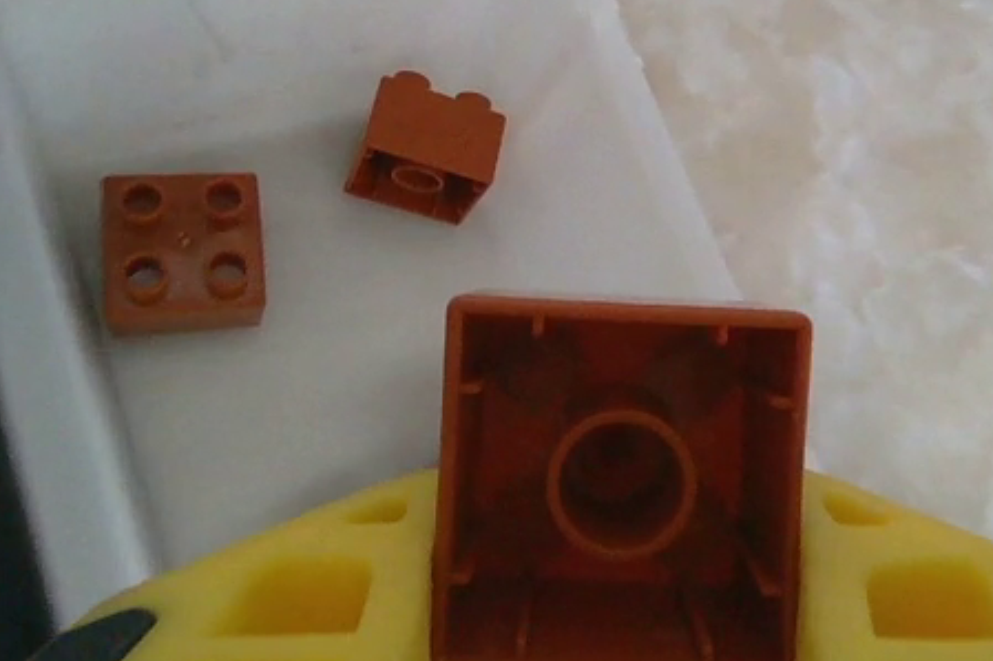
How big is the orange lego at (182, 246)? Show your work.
Physical span ≈ 3.4 cm
Edges: (180, 175), (186, 330)
Span in the image = sqrt((186 - 180)^2 + (330 - 175)^2) = 155 px
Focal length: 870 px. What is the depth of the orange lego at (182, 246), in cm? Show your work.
Distance from the camera = focal length * physical span / span in the image = 870 * 3.4 / 155 = 19.1 cm
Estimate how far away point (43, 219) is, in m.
0.129
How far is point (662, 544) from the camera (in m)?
0.074
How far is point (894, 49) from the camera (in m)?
0.332
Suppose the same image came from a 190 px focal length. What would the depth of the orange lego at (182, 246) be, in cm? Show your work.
Distance from the camera = focal length * physical span / span in the image = 190 * 3.4 / 155 = 4.2 cm
